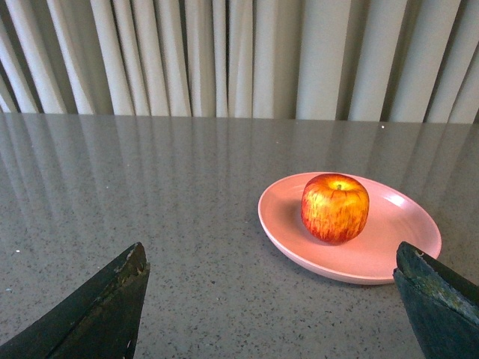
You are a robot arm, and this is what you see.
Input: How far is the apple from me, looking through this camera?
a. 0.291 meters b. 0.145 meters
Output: a.
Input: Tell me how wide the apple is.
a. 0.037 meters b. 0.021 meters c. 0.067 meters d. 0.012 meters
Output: c.
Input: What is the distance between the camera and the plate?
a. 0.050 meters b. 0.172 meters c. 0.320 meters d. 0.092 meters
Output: c.
